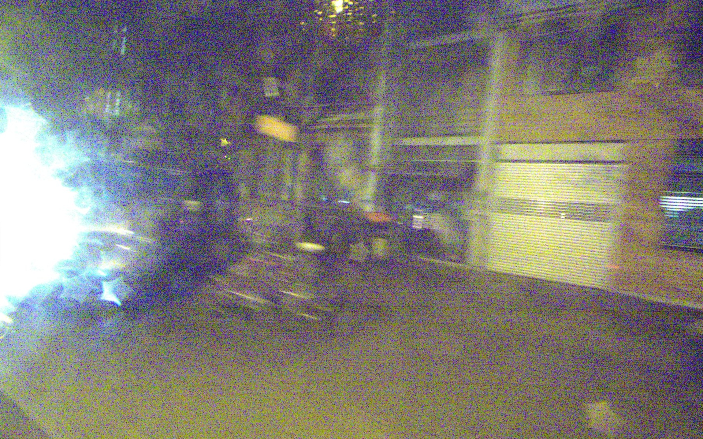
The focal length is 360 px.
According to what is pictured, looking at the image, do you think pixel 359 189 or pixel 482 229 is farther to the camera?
pixel 359 189

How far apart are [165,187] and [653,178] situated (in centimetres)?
1161

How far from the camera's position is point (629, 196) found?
9027 mm

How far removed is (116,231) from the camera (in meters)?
4.17

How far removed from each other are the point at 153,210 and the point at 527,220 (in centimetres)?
955

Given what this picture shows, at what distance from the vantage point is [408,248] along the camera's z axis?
40.3ft

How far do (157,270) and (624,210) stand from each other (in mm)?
10484

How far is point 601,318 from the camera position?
658 cm

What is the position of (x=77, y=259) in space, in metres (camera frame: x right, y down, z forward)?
(-3.12, 0.33, 4.09)

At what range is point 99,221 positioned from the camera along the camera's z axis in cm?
421

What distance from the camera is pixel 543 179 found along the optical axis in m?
10.2

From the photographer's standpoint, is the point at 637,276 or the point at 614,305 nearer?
the point at 614,305

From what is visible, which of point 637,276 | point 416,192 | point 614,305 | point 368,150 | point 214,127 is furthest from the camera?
point 214,127

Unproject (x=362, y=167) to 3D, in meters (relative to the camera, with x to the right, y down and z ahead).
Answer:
(0.33, -2.15, 13.02)

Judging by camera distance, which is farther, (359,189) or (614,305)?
(359,189)

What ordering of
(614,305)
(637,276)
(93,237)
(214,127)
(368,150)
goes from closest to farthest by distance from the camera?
(93,237) → (614,305) → (637,276) → (368,150) → (214,127)

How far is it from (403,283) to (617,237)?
583 centimetres

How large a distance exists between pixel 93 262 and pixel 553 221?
409 inches

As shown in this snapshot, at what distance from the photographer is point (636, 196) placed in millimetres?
8967

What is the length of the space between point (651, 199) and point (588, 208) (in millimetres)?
1312

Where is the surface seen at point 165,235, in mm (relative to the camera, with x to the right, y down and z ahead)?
(-2454, 82, 4722)

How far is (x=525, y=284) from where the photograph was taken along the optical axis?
985 cm

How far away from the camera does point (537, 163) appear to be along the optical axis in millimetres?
10290
